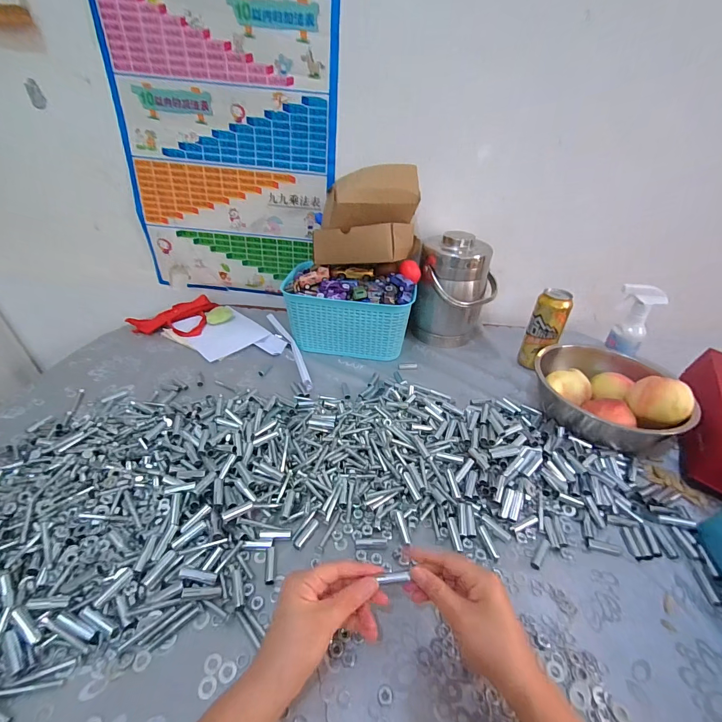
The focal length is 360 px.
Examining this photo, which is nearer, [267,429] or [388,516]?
[388,516]

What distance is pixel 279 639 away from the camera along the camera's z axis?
0.298m

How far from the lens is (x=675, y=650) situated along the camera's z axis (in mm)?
374

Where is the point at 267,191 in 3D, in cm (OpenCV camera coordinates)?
(-21.4, -38.7, 82.2)

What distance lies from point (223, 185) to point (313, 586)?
82.5cm

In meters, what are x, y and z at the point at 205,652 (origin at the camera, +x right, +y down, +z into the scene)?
(-0.152, 0.286, 0.352)

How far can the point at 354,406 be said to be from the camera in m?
0.618

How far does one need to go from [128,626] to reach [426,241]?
2.562 feet

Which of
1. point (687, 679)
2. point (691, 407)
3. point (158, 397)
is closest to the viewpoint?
point (687, 679)

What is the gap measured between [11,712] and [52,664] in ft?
0.115

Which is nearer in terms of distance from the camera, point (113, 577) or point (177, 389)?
point (113, 577)

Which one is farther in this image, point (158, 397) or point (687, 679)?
point (158, 397)

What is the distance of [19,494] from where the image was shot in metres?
0.442

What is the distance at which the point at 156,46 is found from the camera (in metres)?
0.692

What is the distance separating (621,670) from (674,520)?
0.229 metres

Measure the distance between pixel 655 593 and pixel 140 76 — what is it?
119.0 cm

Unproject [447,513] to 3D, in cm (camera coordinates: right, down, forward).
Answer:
(11.5, 20.2, 47.6)

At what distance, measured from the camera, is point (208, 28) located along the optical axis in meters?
0.668

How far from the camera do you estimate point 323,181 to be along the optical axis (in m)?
0.802

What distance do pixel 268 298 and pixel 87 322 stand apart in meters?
0.573

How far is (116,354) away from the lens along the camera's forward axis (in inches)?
30.26

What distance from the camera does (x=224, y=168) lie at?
802 millimetres

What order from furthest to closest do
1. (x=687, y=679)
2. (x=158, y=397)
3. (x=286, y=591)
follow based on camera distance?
(x=158, y=397), (x=687, y=679), (x=286, y=591)
